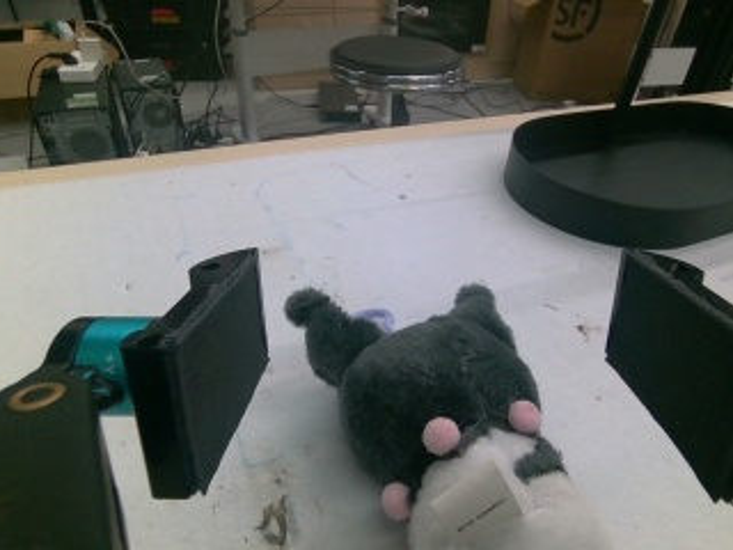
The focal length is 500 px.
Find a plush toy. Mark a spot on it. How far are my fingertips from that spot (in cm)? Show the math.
Where the fingertips would meet: at (436, 308), depth: about 11.4 cm
Plush toy: at (431, 381), depth: about 15.0 cm
Forward = object depth - fingertip depth = 15.0 - 11.4 = 3.6 cm
Right of the fingertips: about 0.2 cm
Down from the fingertips: about 2.4 cm
Distance = sqrt(forward^2 + right^2 + down^2) = sqrt(3.6^2 + 0.2^2 + 2.4^2) = 4.3 cm
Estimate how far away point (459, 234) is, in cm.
31.4
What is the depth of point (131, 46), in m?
2.137
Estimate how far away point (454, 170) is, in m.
0.386
